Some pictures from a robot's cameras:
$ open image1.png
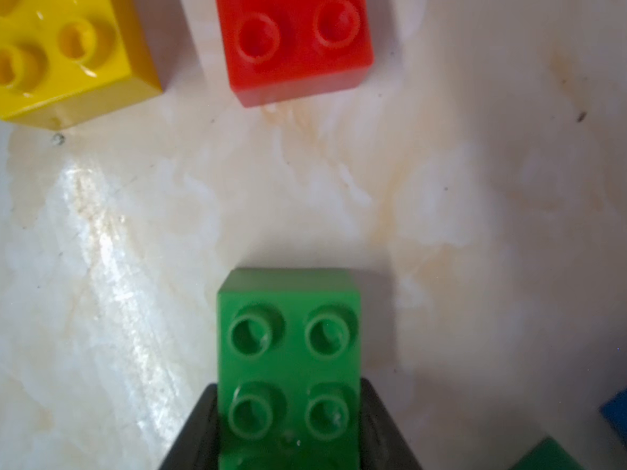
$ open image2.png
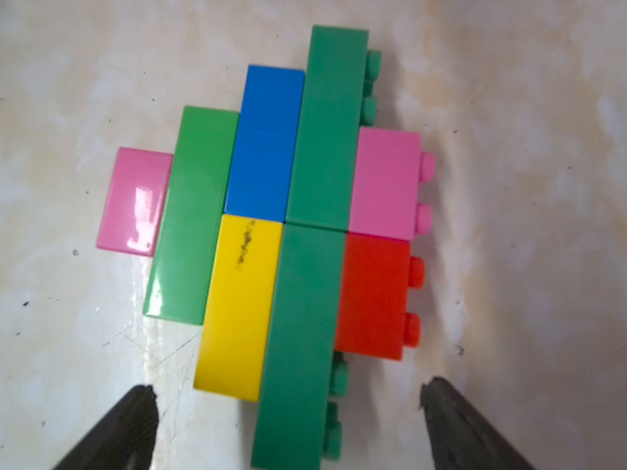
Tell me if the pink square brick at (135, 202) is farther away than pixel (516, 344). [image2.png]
No

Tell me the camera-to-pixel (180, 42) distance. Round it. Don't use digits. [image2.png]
Fifteen centimetres

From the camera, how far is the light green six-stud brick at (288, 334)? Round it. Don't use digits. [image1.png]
Eight centimetres

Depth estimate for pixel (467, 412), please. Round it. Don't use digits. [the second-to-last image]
Eleven centimetres

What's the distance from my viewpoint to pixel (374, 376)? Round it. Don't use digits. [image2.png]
Thirteen centimetres

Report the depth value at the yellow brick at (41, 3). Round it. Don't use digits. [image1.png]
Seven centimetres

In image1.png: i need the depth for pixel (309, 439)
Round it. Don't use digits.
Eight centimetres

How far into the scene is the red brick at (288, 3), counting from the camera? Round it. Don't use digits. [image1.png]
Seven centimetres

